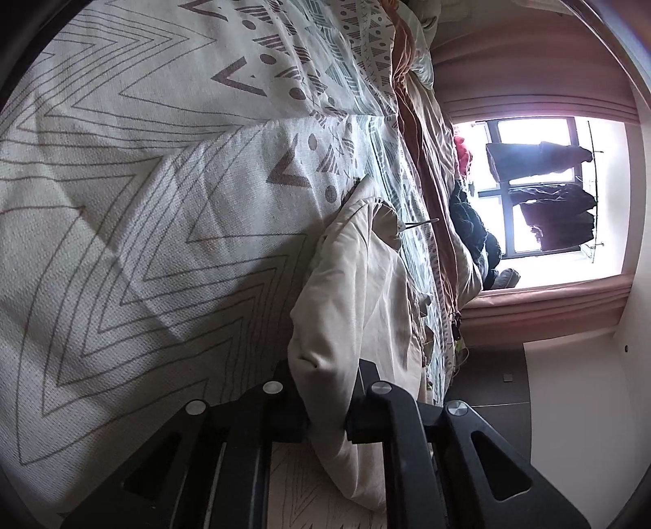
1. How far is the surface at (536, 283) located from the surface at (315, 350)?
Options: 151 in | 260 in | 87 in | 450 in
87 in
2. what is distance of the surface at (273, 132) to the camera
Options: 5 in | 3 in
5 in
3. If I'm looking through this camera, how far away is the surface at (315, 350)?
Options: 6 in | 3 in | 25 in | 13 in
3 in
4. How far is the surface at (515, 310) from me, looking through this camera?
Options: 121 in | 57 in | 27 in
57 in
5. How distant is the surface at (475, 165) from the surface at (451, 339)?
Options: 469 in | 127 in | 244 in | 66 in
66 in
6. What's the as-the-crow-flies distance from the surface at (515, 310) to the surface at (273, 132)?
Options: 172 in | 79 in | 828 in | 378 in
79 in
